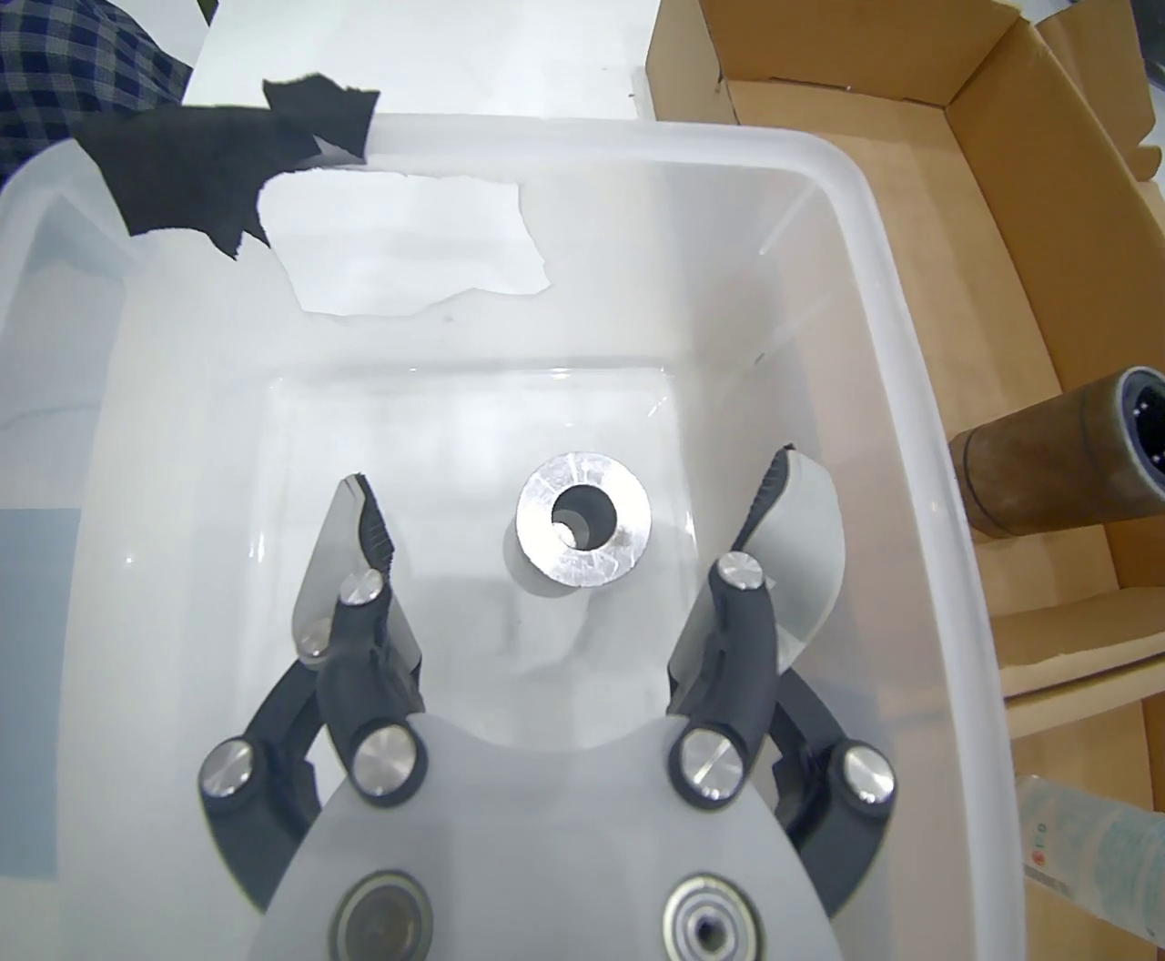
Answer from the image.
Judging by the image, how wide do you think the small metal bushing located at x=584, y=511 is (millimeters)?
~38 mm

